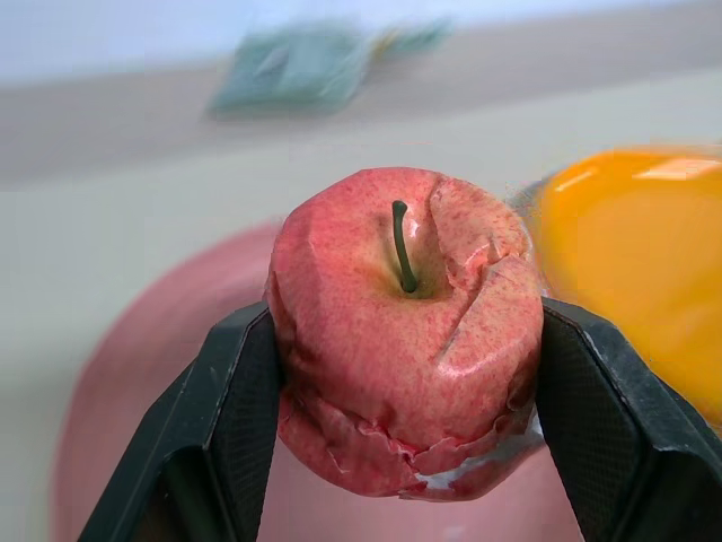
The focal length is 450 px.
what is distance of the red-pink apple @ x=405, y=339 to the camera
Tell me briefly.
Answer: Looks like 3.0 inches.
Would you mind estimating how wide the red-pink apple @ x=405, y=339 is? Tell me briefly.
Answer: 2.0 inches, roughly.
